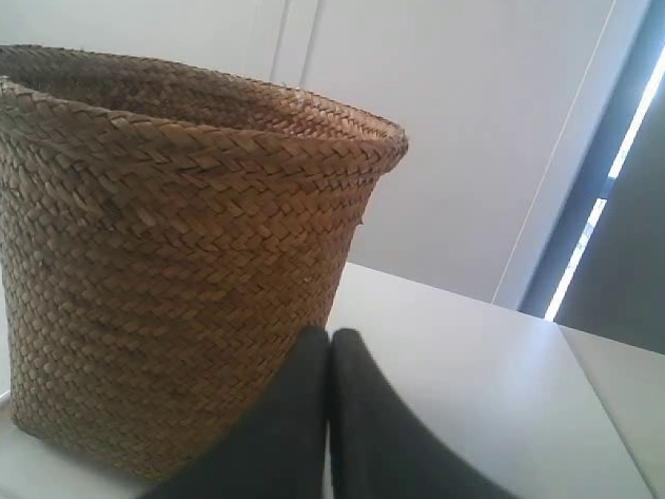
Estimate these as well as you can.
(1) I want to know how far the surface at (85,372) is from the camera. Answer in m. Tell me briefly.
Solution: The camera sees the surface at (85,372) at a depth of 0.293 m.
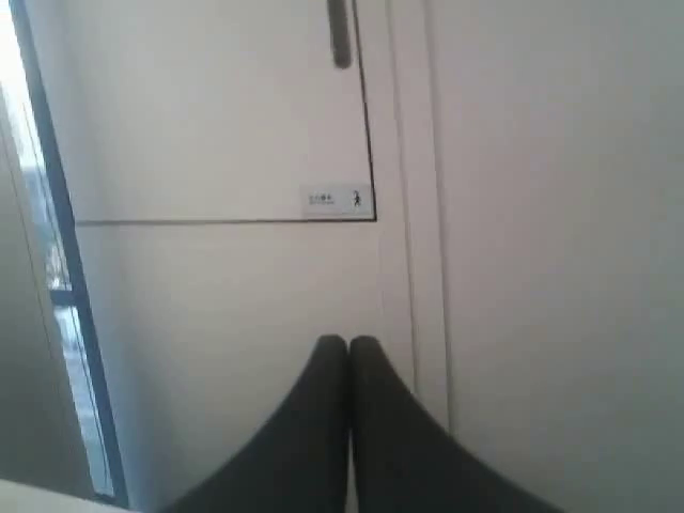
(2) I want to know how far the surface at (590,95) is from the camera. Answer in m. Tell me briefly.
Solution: The camera sees the surface at (590,95) at a depth of 0.746 m.
